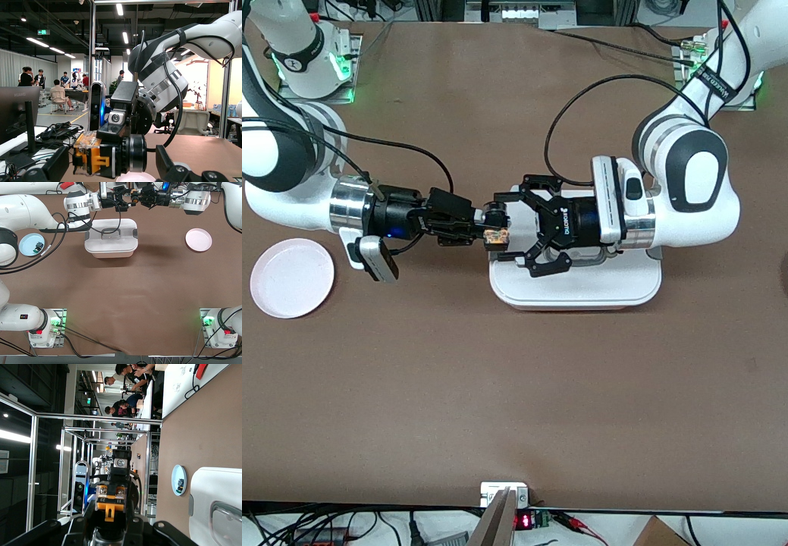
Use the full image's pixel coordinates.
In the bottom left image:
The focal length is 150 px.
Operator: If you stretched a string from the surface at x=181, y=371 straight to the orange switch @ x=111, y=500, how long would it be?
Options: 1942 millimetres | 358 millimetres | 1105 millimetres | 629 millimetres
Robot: 1105 millimetres
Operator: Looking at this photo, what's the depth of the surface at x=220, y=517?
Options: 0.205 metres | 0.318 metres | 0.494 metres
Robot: 0.318 metres
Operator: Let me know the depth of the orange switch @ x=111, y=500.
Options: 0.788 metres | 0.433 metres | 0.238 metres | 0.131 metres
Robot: 0.131 metres
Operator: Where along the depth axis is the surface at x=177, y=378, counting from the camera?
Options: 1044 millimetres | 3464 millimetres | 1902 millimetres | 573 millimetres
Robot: 1044 millimetres
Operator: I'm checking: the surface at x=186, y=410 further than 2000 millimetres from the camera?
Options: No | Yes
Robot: No
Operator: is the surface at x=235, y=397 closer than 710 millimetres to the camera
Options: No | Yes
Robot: Yes
